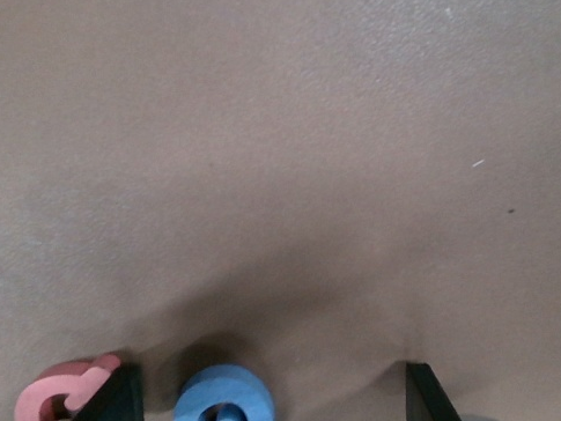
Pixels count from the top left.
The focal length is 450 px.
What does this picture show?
A mostly bare brownish surface seen up close, with a pink curved piece and a blue rounded piece partly in view along the bottom edge near two dark gripper fingers.
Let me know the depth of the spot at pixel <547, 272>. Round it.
~14 cm
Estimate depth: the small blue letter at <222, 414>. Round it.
~14 cm
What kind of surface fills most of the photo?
A plain, smooth brownish surface
